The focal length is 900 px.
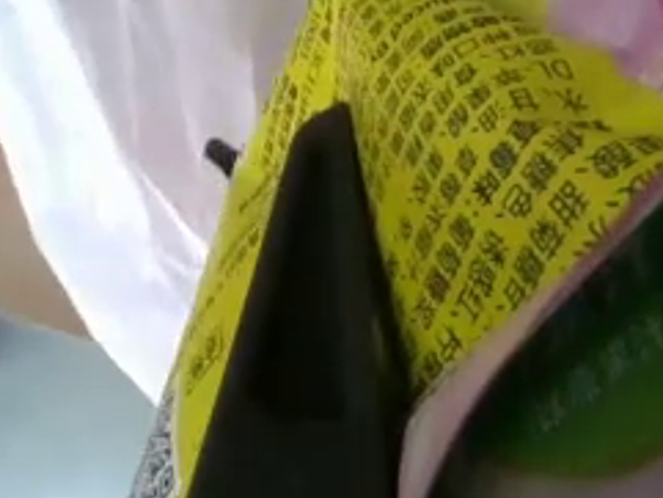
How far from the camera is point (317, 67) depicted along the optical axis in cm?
14.3

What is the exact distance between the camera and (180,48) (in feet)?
1.521

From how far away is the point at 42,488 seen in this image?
200.3cm

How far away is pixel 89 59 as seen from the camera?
13.30 inches

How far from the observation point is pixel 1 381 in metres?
2.058

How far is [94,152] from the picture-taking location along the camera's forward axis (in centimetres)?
34.7

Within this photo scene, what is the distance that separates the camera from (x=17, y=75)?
329 millimetres

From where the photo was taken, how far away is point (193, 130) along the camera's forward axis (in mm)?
480

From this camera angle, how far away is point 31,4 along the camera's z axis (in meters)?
0.313
